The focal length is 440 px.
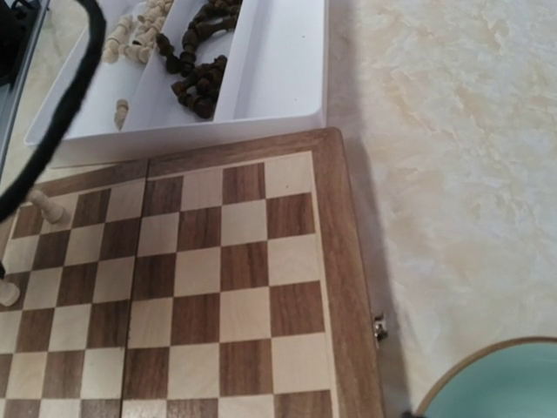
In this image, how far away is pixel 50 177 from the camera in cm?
38.4

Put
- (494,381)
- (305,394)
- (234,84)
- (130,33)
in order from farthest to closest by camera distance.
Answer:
(130,33) → (234,84) → (305,394) → (494,381)

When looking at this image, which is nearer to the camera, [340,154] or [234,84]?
[340,154]

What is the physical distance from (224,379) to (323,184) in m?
0.13

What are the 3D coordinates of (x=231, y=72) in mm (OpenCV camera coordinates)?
(-38, -121, 383)

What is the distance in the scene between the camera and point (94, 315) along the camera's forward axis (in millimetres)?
267

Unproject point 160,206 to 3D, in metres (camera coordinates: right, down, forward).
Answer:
(-0.079, -0.002, 0.303)

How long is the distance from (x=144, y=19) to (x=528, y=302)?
0.47 m

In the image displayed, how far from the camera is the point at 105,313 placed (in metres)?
0.27

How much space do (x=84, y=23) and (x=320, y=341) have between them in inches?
20.18

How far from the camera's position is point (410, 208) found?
0.29m

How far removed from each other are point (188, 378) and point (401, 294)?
0.13 metres

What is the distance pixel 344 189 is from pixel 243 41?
8.42 inches

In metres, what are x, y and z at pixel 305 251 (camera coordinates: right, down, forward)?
(0.019, 0.025, 0.262)

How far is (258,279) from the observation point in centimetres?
25.8

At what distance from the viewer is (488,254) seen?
10.29 inches

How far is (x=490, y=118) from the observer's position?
0.32 metres

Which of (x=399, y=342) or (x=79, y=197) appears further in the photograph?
(x=79, y=197)

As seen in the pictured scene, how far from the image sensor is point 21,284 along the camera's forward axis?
0.29 metres

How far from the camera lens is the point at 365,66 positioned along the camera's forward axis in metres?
0.37

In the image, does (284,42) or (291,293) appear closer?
(291,293)

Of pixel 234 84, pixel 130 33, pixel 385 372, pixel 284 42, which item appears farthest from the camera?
pixel 130 33

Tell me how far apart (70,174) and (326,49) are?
254mm
